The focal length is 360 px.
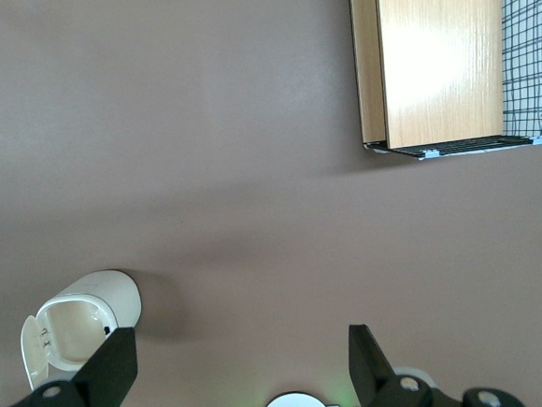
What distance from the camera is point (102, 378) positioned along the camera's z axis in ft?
0.36

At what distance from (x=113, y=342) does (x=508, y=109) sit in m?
0.54

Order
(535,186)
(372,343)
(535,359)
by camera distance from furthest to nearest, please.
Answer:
1. (535,359)
2. (535,186)
3. (372,343)

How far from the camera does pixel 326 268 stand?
0.70 metres

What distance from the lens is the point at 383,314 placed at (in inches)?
28.24

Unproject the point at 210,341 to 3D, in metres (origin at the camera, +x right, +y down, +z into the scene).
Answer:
(-0.123, 0.280, 0.734)

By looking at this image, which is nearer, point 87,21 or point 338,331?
point 87,21

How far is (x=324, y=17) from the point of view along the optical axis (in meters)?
0.60

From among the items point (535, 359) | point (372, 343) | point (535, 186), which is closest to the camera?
point (372, 343)

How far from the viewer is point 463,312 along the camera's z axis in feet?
2.35

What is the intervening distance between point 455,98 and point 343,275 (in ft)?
1.22

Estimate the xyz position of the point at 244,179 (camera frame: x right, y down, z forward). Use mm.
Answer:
(-49, -45, 664)

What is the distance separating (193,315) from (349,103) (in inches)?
19.86

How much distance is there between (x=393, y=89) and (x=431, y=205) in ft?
0.90

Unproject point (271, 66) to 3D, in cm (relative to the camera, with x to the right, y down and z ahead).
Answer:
(0.1, -23.8, 62.2)

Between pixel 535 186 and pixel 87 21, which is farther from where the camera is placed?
pixel 535 186

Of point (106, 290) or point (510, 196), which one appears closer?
point (106, 290)

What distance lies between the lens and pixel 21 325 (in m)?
0.73

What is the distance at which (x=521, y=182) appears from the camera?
66.1 cm

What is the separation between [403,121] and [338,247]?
0.28 m

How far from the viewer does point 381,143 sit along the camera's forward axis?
2.066ft

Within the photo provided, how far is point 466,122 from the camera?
496 millimetres

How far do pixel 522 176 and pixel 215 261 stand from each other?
59.4 centimetres
